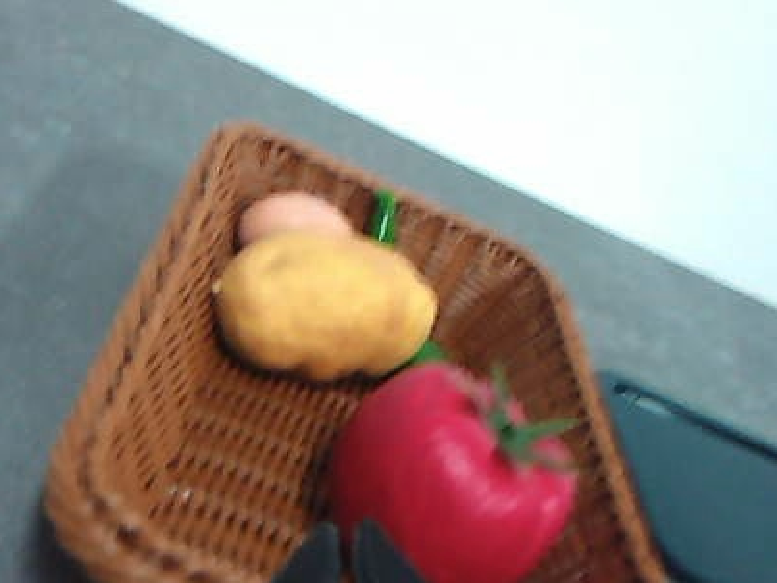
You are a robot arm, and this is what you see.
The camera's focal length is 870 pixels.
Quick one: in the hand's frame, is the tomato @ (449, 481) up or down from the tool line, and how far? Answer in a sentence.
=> Shift 6.4cm down.
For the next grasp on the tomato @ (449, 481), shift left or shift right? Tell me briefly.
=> Easy: right.
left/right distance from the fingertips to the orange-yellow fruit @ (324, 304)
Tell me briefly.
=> Maybe 1.0cm left.
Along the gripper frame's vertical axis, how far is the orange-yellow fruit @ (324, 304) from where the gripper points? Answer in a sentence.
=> Move the gripper 3.7cm down.
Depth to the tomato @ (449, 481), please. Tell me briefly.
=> Somewhere near 26.7cm.
